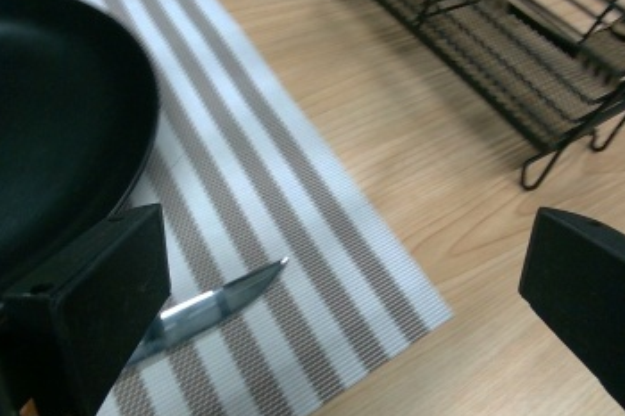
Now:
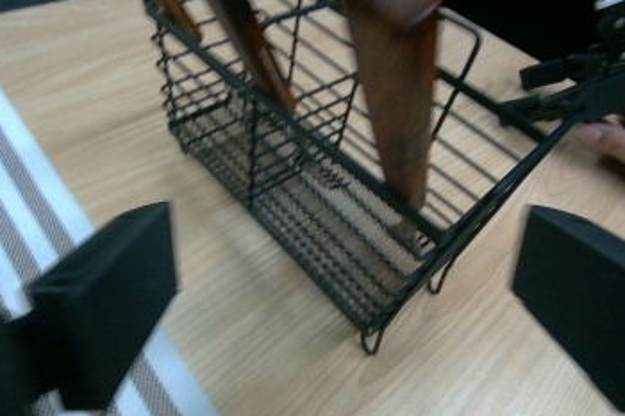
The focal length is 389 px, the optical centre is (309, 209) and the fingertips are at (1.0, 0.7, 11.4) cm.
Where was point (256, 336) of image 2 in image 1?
[411, 154]
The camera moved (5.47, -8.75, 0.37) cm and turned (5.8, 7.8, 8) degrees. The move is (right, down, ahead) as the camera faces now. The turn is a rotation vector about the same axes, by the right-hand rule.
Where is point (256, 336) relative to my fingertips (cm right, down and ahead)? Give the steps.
Match in image 1: (411, 154)
Lens distortion: small
With the camera's turn undone = (411, 154) rotated by (-5.8, -7.8, -8) degrees = (350, 185)
Shift in y = 185 - 336 = -151 px
Pixels from centre = 185 - 209 = -24 px
Depth = (focal length * move down - pixels from centre * move ahead) / shift = (389 * (-8.75) - (-24) * 0.37) / (-151) = (-3403.75 - (-8.88)) / (-151) = -3394.87 / (-151) = 22.5 cm
Right of the camera = (x - centre x) * depth / focal length = (256 - 309) * 22.5 / 389 = -3.1 cm
Down from the camera = (y - centre y) * depth / focal length = (336 - 209) * 22.5 / 389 = 7.3 cm
Offset = (right, down, depth) - fingertips = (-3.1, 7.3, 22.5) - (1.0, 0.7, 11.4) = (-4.1, 6.6, 11.1) cm
Between the fingers? no
